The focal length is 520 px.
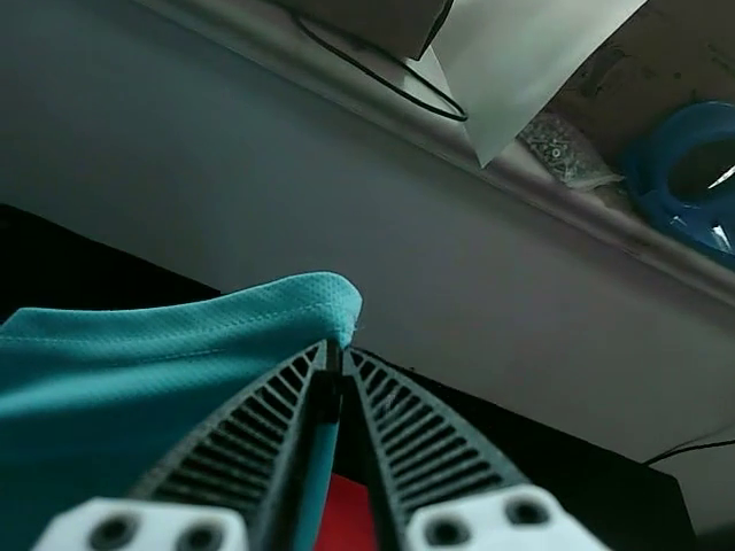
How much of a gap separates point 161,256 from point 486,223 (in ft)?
1.03

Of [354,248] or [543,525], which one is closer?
[543,525]

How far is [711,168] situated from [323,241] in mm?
327

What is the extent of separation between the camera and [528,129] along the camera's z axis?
38.9cm

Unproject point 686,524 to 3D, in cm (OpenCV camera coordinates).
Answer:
(33.1, 26.9, 56.1)

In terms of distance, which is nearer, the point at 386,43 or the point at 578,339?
the point at 386,43

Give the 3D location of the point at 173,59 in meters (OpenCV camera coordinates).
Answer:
(-0.149, -0.156, 0.375)

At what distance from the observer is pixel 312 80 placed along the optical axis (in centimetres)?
36.0

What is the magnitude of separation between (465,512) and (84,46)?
16.99 inches

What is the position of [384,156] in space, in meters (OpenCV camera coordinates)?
(0.003, -0.093, 0.404)

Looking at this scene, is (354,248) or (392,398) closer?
(392,398)

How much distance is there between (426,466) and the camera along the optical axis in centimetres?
8.8

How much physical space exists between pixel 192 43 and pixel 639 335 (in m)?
0.45

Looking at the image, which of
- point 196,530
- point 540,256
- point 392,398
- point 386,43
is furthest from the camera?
point 540,256

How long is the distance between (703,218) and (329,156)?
12.20 inches

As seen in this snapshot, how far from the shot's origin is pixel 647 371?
0.52 metres

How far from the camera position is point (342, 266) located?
19.22 inches

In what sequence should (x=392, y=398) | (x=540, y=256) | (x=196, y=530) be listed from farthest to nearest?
(x=540, y=256)
(x=392, y=398)
(x=196, y=530)

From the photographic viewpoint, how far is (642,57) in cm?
37.6

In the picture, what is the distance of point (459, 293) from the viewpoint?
19.25 inches

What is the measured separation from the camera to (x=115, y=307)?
1.464ft

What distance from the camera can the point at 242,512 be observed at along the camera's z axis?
0.08 meters

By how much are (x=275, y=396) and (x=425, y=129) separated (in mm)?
295
